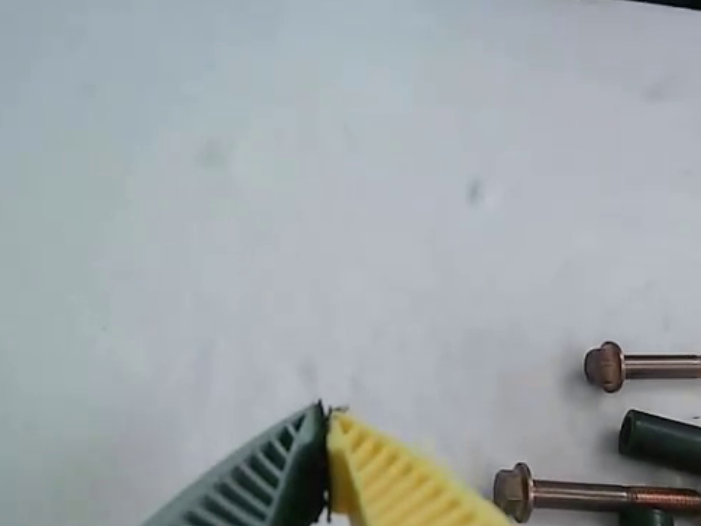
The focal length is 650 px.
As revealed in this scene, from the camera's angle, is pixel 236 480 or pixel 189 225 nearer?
pixel 236 480

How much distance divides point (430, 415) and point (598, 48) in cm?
26.2

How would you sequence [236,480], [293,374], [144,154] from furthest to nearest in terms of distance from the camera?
[144,154] > [293,374] > [236,480]

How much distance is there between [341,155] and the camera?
1.140 ft

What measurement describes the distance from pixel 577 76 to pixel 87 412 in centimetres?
30.9

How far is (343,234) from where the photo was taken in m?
0.310

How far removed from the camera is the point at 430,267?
0.951 feet

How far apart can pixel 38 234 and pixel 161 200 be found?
5.9cm

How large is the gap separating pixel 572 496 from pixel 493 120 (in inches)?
8.16

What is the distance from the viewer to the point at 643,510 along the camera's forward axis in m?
0.220

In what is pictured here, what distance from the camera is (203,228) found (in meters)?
0.318

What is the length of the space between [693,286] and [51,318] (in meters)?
0.275

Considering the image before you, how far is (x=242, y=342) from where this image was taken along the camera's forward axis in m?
0.272

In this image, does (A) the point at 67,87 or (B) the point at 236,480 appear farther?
(A) the point at 67,87

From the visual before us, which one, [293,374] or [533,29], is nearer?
[293,374]

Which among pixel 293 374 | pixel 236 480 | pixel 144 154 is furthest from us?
pixel 144 154

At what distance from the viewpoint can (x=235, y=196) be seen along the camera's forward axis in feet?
1.089

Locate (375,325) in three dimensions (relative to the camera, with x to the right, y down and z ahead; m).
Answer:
(0.011, 0.026, 0.273)

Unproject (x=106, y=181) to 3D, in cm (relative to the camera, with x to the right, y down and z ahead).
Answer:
(-12.5, -4.1, 34.3)

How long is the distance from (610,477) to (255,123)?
25.2 cm

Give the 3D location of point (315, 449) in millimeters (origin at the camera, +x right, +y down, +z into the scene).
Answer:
(-6, 34, 118)

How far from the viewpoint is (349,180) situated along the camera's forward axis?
1.101ft

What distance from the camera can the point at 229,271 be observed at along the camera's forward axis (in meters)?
0.298
